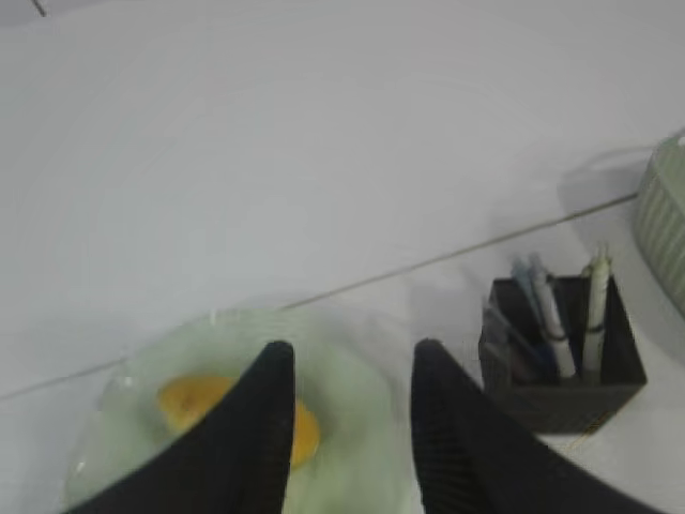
which nearer the pen holder at pixel (x=561, y=368) vs the spot at (x=37, y=401)	pen holder at pixel (x=561, y=368)
which nearer the spot at (x=109, y=251) vs the plate at pixel (x=363, y=376)	plate at pixel (x=363, y=376)
which nearer the spot at (x=305, y=297) vs the spot at (x=30, y=57)	spot at (x=305, y=297)
